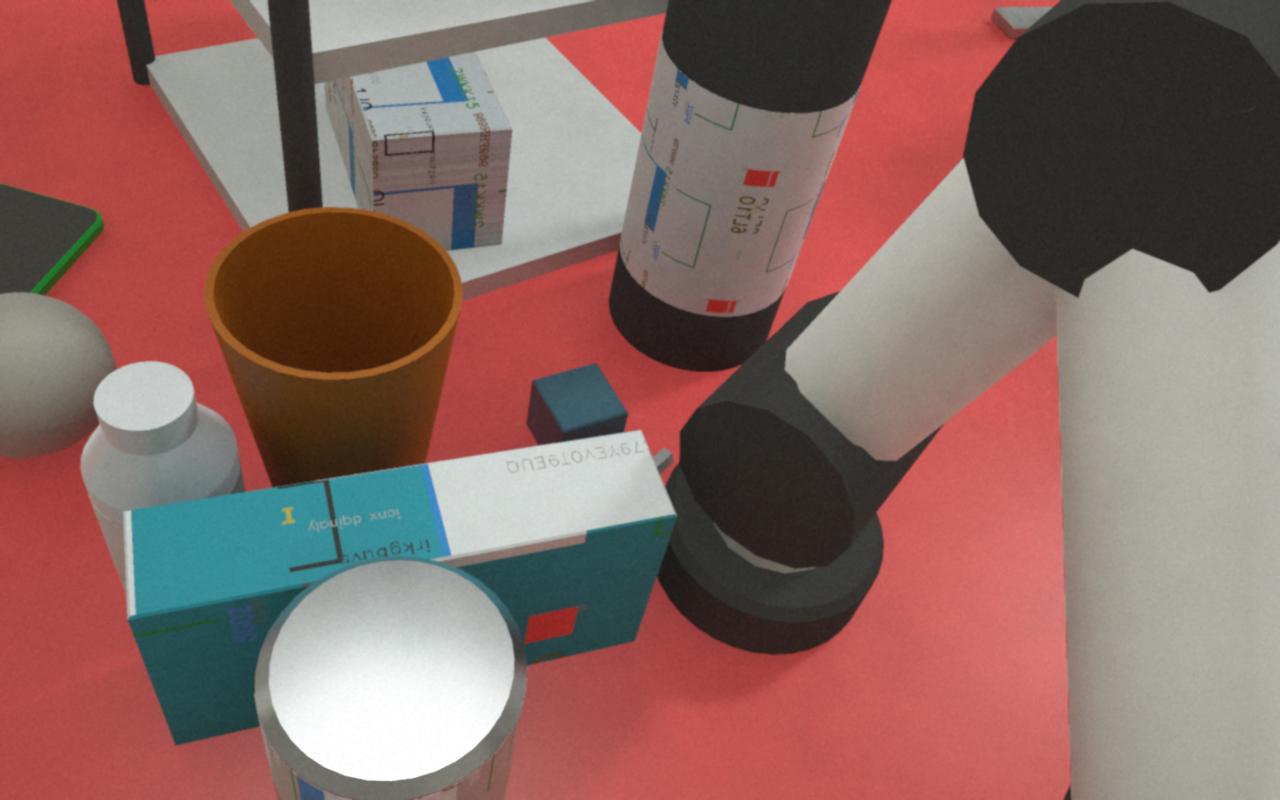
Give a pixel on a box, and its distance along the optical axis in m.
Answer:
(427, 147), 0.495 m

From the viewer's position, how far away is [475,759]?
0.282 m

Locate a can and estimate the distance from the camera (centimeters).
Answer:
(392,686), 28.9 centimeters

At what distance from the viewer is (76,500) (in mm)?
434

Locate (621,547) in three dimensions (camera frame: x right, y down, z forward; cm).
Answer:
(-0.6, 5.2, 37.1)

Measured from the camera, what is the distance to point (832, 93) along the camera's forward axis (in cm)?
42.7

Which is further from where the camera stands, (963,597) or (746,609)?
(963,597)

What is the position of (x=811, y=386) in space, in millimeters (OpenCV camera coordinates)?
(58, -5, 356)

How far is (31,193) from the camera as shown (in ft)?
1.747

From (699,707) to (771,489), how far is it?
103 millimetres

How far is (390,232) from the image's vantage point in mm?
409

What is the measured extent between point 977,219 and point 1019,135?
0.038 m

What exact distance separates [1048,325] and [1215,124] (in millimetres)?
84

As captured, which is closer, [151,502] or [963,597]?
[151,502]

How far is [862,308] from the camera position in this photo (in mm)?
331

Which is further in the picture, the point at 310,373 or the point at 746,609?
the point at 746,609

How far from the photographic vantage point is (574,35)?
28.84 inches

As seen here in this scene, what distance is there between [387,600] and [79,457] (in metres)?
0.218

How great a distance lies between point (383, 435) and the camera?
38.8 cm
